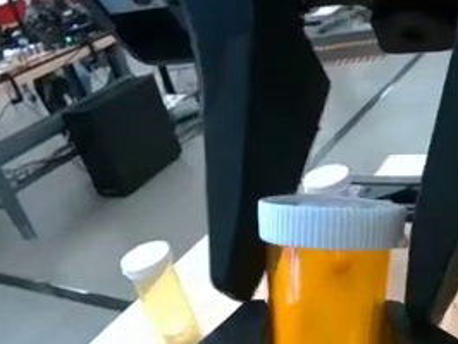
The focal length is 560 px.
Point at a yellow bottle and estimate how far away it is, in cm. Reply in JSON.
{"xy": [148, 260], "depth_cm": 28.8}
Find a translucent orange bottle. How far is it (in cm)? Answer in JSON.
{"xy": [333, 236], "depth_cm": 9.3}
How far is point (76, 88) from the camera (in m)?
3.730
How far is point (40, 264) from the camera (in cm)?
280.7
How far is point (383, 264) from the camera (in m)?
0.097
